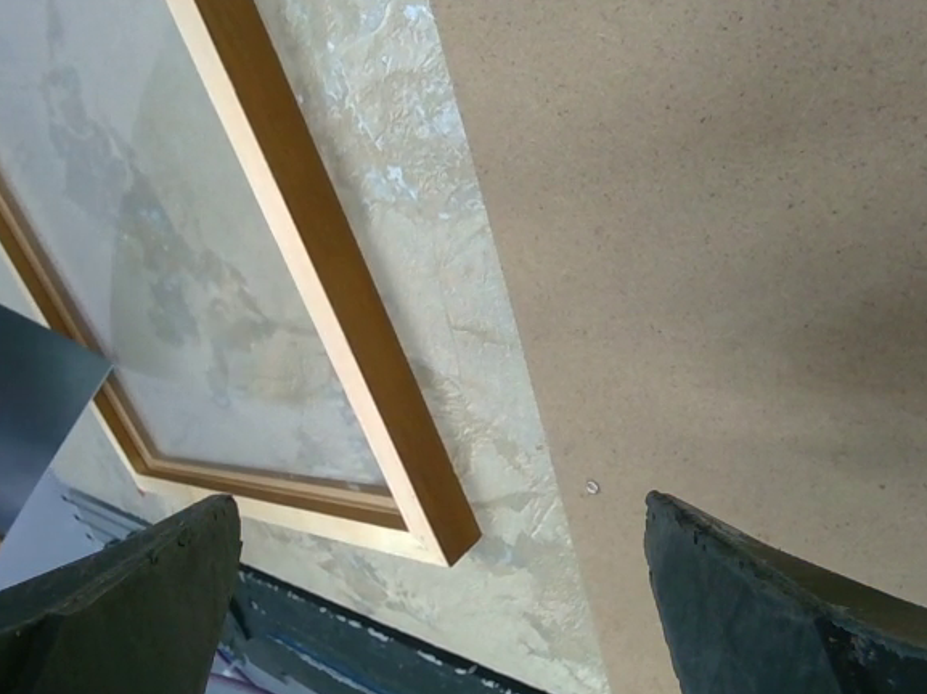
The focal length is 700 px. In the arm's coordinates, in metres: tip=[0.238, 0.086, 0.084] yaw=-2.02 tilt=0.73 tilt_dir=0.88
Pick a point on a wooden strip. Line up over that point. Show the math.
Wooden strip: at (220, 23)
Spot straight below the gripper: (609, 365)
Gap right in the image ≈ -0.136 m
Gap up in the image ≈ 0.071 m
Image right, in the arm's axes = (cos(yaw), sin(yaw)) = (cos(-2.02), sin(-2.02)) = (-0.434, -0.901)
Image up, in the arm's axes = (-sin(yaw), cos(yaw)) = (0.901, -0.434)
Move = gap right × image right + gap up × image up = -0.136 × (-0.434, -0.901) + 0.071 × (0.901, -0.434) = (0.123, 0.092) m
New position = tip + move = (0.238, 0.086) + (0.123, 0.092) = (0.361, 0.178) m
Length of the move = √(0.123² + 0.092²) = 0.154 m
Already lined up (within 0.02 m)? 0.154 ≥ 0.02, so no
